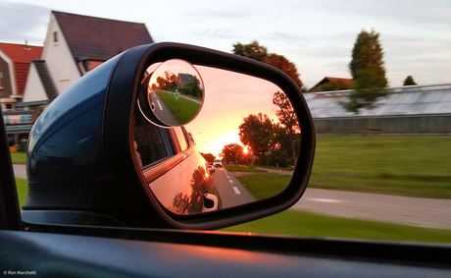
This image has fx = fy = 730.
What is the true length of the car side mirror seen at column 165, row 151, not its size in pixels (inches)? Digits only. 9.9
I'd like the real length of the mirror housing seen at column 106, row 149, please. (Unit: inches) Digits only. 9.8
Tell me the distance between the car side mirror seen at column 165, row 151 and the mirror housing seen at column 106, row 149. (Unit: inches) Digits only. 2.8
